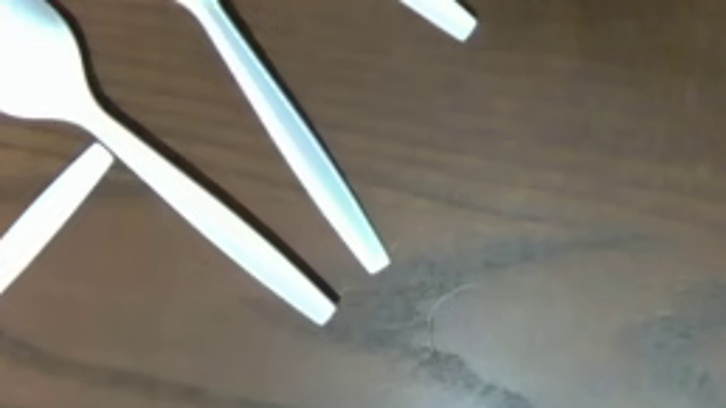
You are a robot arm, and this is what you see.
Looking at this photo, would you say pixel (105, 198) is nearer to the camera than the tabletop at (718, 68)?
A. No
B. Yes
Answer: A.
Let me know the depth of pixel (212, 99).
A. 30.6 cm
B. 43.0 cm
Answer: A.
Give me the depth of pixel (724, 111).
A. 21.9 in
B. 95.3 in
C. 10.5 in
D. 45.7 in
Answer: C.
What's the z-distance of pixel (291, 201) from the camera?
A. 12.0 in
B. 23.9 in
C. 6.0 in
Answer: A.
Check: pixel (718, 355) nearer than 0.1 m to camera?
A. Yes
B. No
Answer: B.
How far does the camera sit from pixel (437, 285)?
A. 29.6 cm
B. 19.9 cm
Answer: A.
